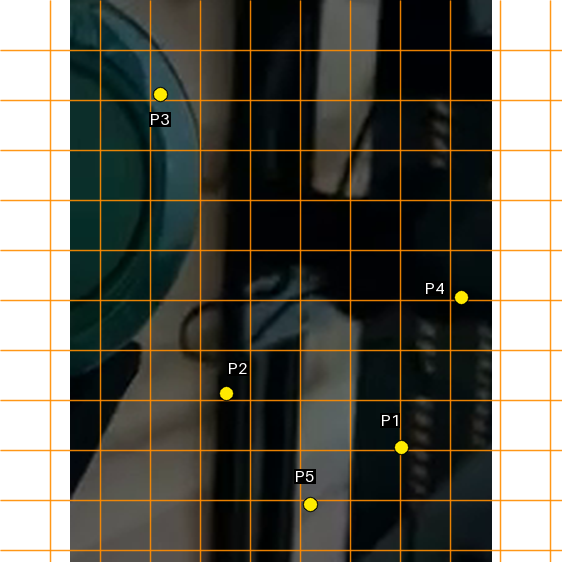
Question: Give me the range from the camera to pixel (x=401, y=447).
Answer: 280.7 centimeters

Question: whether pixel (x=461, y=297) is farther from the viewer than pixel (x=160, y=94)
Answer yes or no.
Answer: yes

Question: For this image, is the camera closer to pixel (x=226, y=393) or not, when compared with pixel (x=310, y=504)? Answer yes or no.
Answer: yes

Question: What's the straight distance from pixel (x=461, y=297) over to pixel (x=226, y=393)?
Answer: 19.4 centimeters

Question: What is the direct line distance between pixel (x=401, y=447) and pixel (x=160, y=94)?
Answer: 279.4 centimeters

